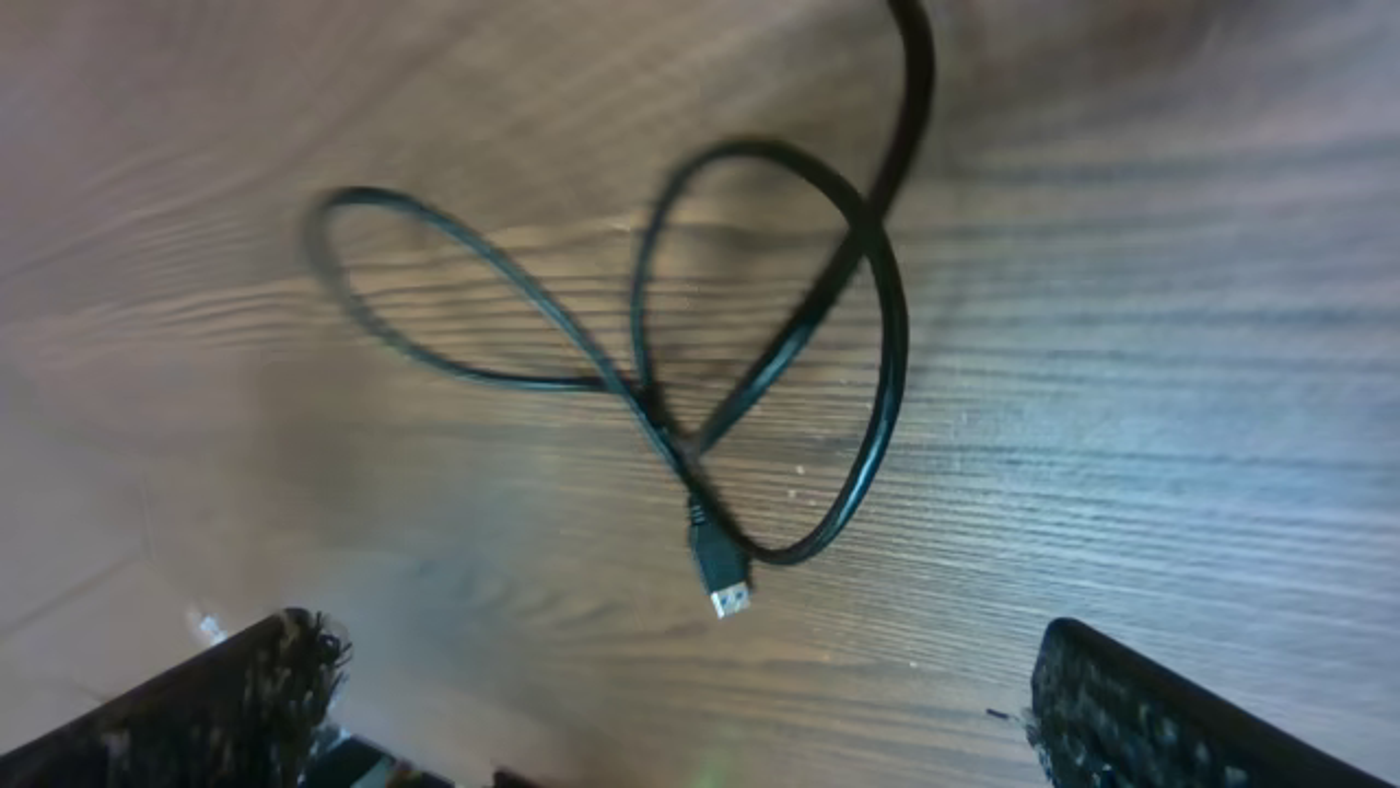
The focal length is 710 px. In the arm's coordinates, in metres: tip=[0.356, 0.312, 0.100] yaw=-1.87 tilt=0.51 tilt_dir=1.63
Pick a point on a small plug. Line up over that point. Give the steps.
Small plug: pixel (722, 561)
Going straight down, the gripper lands at: (900, 312)
Gap right in the picture: about -0.043 m
Gap up in the picture: about -0.105 m
Picture right, in the arm's axes = (cos(yaw), sin(yaw)) = (cos(-1.87), sin(-1.87)) = (-0.295, -0.956)
Picture up, in the arm's axes = (-sin(yaw), cos(yaw)) = (0.956, -0.295)
Move = gap right * picture right + gap up * picture up = -0.043 * (-0.295, -0.956) + (-0.105) * (0.956, -0.295) = (-0.088, 0.072) m
New position = tip + move = (0.356, 0.312) + (-0.088, 0.072) = (0.268, 0.384) m
Distance to move = sqrt((-0.088)^2 + 0.072^2) = 0.114 m
Lined up before moving (within 0.02 m)? 0.114 >= 0.02, so no
